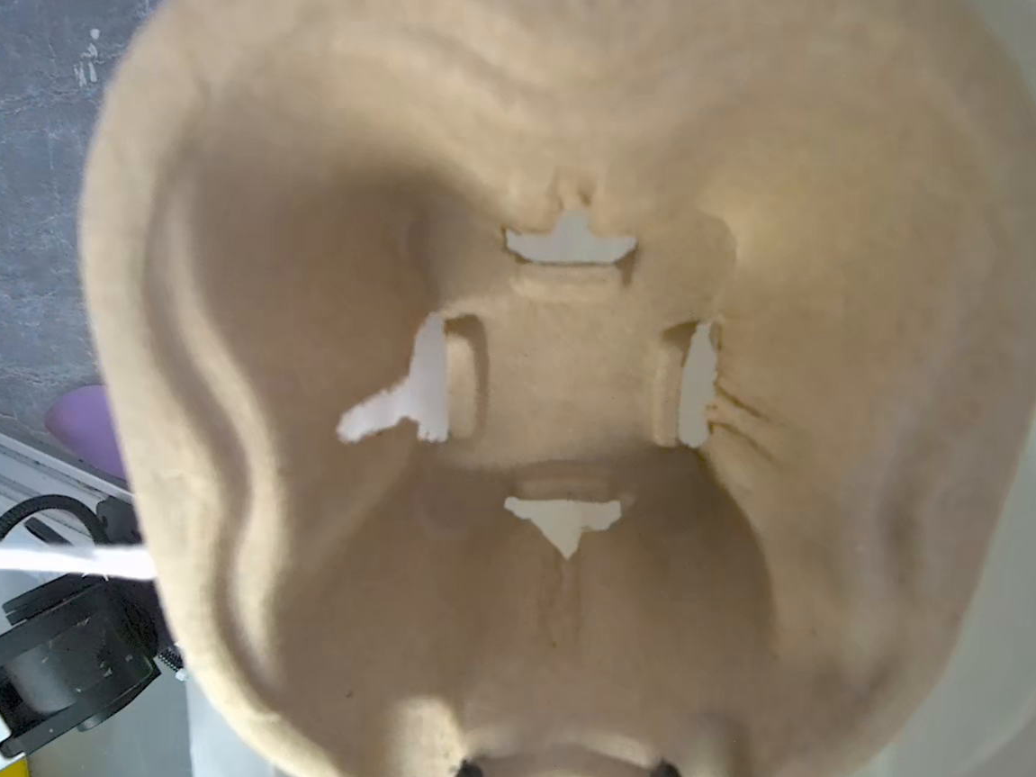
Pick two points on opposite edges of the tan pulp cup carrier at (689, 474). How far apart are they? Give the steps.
Actual span ≈ 10.2 cm
Edges: (131, 474), (1012, 474)
Span in pixels = 1012 - 131 = 881 px
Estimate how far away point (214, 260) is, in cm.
6.5
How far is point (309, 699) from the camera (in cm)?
8.7
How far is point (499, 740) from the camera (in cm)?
9.0
